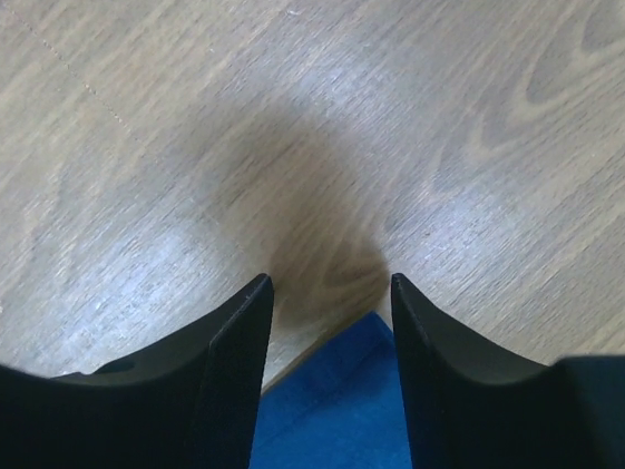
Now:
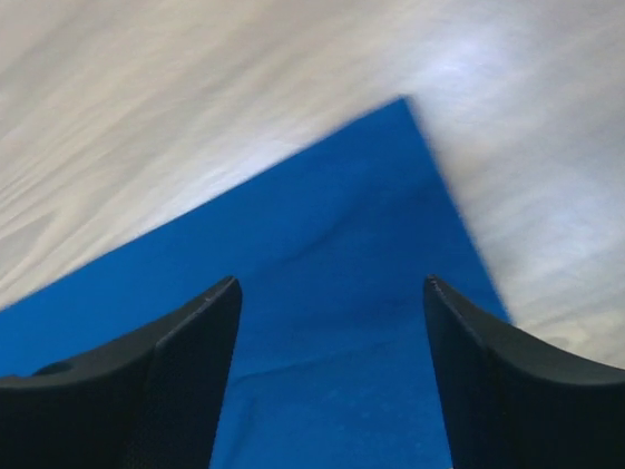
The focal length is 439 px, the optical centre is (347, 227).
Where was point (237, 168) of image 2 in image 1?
out of view
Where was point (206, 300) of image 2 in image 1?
on the gripper
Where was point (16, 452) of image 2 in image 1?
on the gripper
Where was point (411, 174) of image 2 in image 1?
out of view
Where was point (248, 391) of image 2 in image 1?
out of view
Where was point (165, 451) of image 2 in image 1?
on the gripper
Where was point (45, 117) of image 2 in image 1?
out of view
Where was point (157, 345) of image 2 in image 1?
on the gripper
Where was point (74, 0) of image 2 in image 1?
out of view
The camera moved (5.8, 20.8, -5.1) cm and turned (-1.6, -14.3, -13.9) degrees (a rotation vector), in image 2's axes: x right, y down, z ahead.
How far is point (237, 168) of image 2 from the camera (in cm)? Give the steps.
In image 1: out of view, so can't triangulate
Depth by eye ≈ 24.2 cm
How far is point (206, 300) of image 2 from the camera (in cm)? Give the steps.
In image 1: it moves with the camera, so can't triangulate
Depth by eye ≈ 11.8 cm
